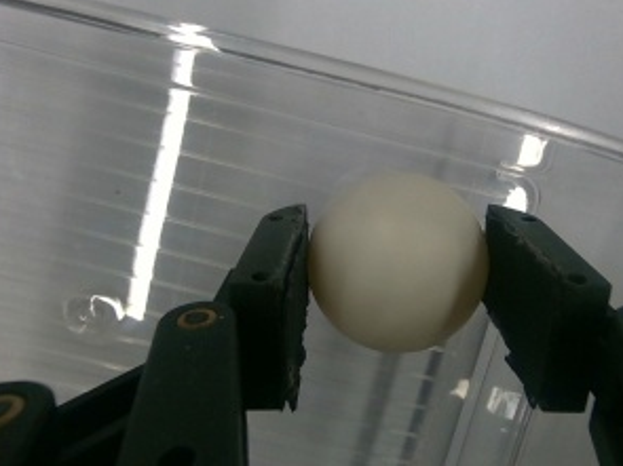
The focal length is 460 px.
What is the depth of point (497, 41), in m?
0.141
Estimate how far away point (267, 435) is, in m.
0.160
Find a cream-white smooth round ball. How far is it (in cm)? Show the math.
Pixel: (398, 249)
Endpoints: (309, 262), (486, 262)
Size in pixels = 486 - 309 = 177 px
Actual size: about 3.6 cm
Distance from the camera = focal length * actual size / size in pixels = 460 * 3.6 / 177 = 9.4 cm
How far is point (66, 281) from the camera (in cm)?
15.0
